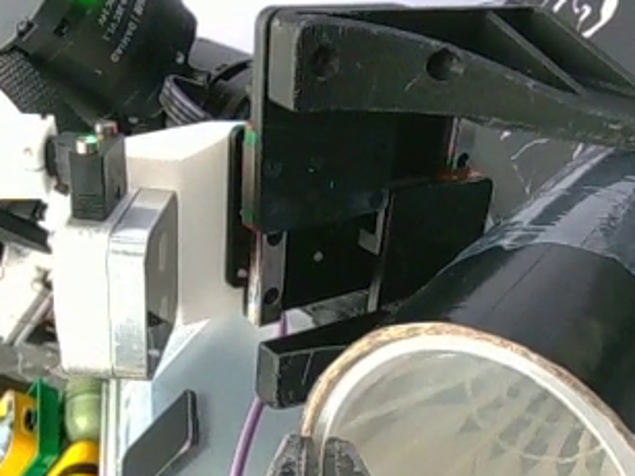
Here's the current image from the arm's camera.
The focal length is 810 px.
- depth reading for the spot at pixel 176,278 (millimeters): 237
- distance camera to the spot at pixel 429,307 (millimeters): 143
- the spot at pixel 176,278 distance from the spot at pixel 323,280 (millimeters): 54
